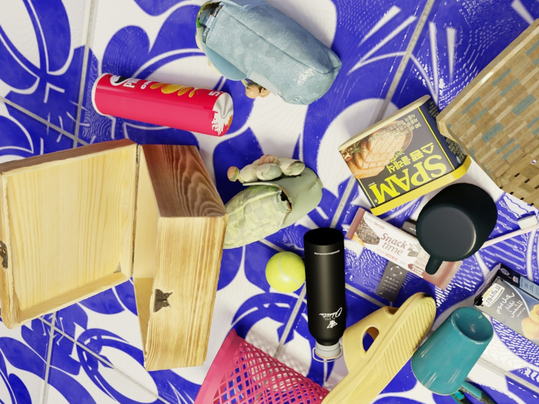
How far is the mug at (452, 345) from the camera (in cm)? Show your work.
Edge pixels: (485, 316), (422, 385)
Real span across the line of sight ≈ 13.1 cm
Span in pixels = √((485 − 422)² + (385 − 316)²) = 93 px
Focal length ≈ 550 px
Distance from the camera = focal length × real span ÷ span in pixels = 550 × 13.1 ÷ 93 = 77.5 cm
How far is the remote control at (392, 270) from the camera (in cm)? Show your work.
Edge pixels: (415, 221), (384, 298)
Real span across the line of sight ≈ 12.3 cm
Span in pixels = √((415 − 384)² + (298 − 221)²) = 83 px
Distance from the camera = focal length × real span ÷ span in pixels = 550 × 12.3 ÷ 83 = 81.5 cm
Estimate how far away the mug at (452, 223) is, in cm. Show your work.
Edge pixels: (457, 183), (457, 261)
Real span across the line of sight ≈ 10.1 cm
Span in pixels = 261 − 183 = 78 px
Distance from the camera = focal length × real span ÷ span in pixels = 550 × 10.1 ÷ 78 = 71.2 cm
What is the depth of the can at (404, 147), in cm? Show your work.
Edge pixels: (371, 211), (468, 155)
Real span across the line of sight ≈ 14.6 cm
Span in pixels = √((468 − 371)² + (211 − 155)²) = 112 px
Distance from the camera = focal length × real span ÷ span in pixels = 550 × 14.6 ÷ 112 = 71.7 cm
